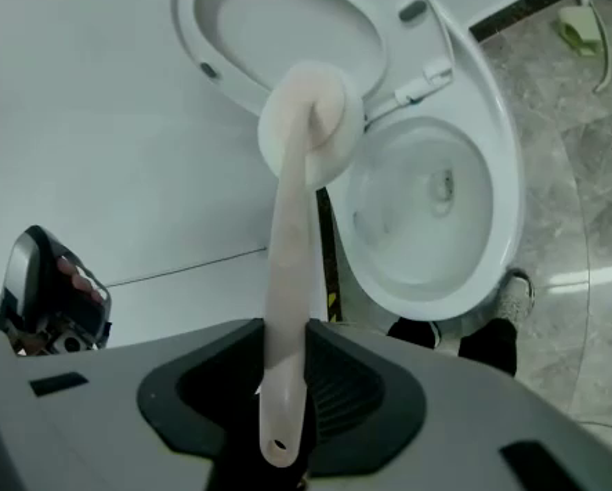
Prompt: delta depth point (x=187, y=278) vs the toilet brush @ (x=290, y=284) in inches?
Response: 23.9 inches

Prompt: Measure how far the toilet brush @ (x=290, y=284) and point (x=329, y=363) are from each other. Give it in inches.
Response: 1.7 inches

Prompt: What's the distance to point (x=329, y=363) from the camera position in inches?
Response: 3.4 inches

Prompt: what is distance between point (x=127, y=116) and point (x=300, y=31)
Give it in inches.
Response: 34.5 inches

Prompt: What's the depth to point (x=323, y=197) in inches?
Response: 42.9 inches

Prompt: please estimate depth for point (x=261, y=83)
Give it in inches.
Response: 12.3 inches

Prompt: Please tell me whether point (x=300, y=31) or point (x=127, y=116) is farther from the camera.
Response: Point (x=127, y=116)

